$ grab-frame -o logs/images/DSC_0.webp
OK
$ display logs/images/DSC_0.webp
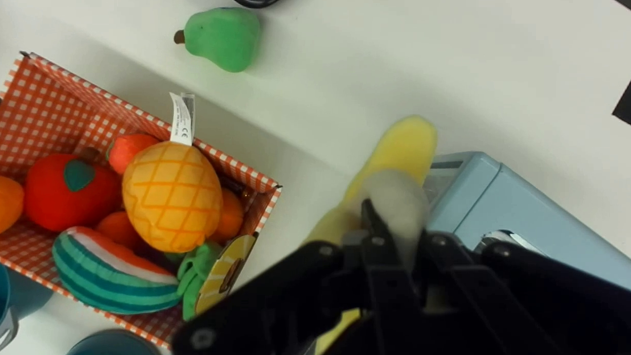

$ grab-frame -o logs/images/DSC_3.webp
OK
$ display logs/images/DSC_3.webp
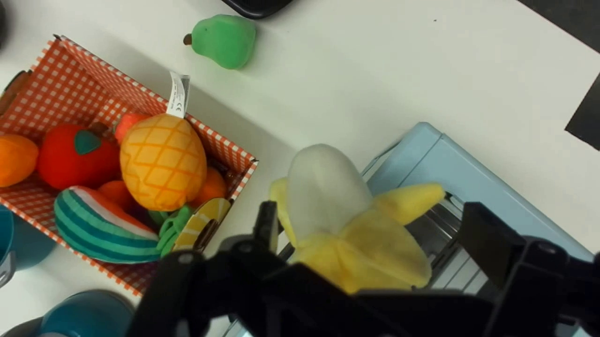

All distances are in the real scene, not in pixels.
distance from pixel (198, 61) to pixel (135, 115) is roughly 4.4 inches
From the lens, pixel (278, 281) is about 3.6 inches away.
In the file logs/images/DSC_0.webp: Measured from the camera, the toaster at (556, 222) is 9.2 inches away.
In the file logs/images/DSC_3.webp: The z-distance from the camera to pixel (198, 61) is 18.0 inches.
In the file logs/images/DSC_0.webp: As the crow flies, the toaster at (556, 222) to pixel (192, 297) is 11.2 inches.
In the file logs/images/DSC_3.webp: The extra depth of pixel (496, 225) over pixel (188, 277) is 1.3 inches.
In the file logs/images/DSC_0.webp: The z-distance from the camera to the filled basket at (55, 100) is 15.0 inches.
